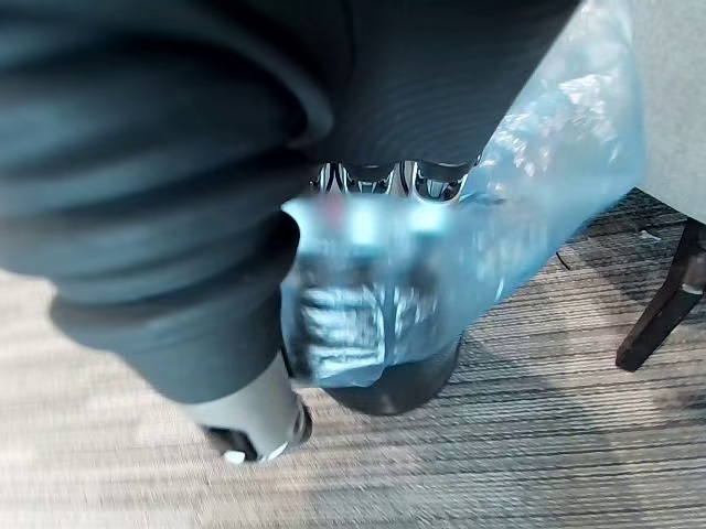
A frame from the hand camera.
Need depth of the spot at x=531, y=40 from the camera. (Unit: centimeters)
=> 5 cm, roughly.
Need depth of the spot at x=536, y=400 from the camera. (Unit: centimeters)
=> 35 cm, roughly.
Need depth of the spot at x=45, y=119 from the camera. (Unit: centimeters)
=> 4 cm, roughly.
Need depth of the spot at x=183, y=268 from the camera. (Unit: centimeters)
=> 7 cm, roughly.
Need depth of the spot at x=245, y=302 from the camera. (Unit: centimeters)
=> 8 cm, roughly.
